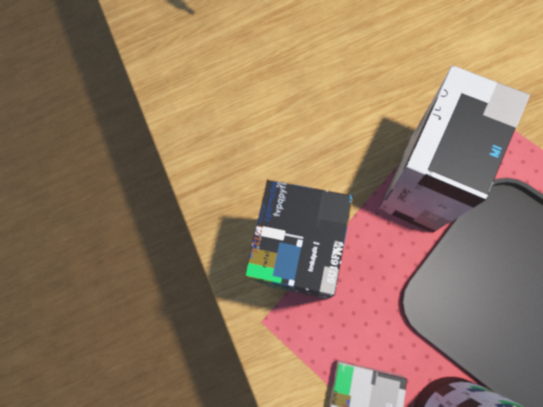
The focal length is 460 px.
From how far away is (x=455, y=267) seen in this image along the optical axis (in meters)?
0.520

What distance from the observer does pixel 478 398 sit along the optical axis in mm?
386

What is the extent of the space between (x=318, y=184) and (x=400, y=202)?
114 mm

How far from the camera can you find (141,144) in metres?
1.275

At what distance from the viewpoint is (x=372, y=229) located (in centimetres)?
54.1

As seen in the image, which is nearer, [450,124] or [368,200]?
[450,124]

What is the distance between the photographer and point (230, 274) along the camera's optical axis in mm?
546

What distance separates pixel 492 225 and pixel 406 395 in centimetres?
21.4

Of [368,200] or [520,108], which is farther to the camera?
[368,200]

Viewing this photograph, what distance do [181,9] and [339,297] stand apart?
17.30 inches

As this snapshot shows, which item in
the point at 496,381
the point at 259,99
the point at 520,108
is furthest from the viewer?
the point at 259,99

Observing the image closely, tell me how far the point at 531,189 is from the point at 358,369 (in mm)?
279

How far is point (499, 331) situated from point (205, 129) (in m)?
0.417

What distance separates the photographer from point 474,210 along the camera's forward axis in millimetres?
531

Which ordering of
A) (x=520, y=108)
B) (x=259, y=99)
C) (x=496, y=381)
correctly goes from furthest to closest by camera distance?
(x=259, y=99) > (x=496, y=381) > (x=520, y=108)

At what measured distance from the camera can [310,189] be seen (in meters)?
0.365

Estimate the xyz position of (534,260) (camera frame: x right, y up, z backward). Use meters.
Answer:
(0.294, -0.064, -0.513)

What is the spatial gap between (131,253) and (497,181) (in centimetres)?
94.3

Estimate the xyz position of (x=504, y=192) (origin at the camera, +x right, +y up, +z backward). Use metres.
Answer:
(0.271, 0.013, -0.533)

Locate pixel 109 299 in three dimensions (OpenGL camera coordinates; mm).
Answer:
(-418, -249, -1187)

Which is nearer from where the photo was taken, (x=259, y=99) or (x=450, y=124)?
(x=450, y=124)

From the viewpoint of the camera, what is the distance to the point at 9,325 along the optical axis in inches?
47.14

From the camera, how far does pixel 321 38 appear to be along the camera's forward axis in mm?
603
